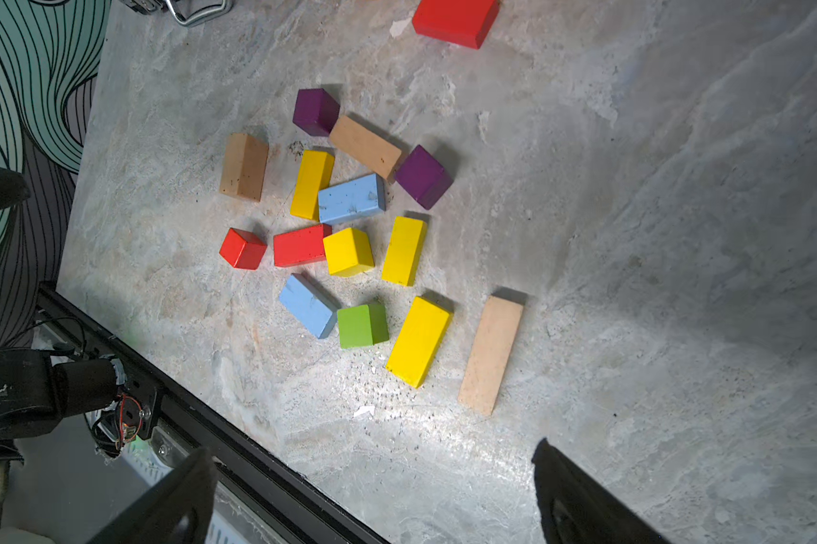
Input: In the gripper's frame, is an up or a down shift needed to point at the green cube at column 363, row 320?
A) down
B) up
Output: A) down
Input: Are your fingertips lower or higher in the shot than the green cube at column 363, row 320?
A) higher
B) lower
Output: B) lower
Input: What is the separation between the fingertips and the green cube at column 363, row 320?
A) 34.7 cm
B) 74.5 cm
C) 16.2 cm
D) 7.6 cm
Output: C) 16.2 cm
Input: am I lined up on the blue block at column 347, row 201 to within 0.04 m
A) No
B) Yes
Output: B) Yes
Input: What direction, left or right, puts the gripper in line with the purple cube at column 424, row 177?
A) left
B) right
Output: B) right
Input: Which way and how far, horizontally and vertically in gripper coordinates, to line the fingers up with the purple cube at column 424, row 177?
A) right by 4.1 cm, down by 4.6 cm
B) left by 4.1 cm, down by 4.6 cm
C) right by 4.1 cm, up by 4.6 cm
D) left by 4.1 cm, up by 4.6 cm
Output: C) right by 4.1 cm, up by 4.6 cm
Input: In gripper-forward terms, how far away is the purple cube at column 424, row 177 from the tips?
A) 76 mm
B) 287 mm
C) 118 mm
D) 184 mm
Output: D) 184 mm
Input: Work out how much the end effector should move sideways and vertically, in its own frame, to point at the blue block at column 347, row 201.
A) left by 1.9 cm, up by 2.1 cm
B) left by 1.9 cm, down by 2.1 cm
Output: A) left by 1.9 cm, up by 2.1 cm
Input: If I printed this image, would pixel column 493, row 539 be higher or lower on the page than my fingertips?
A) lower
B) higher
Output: A) lower
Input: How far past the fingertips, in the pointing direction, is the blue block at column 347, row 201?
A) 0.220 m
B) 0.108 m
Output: A) 0.220 m
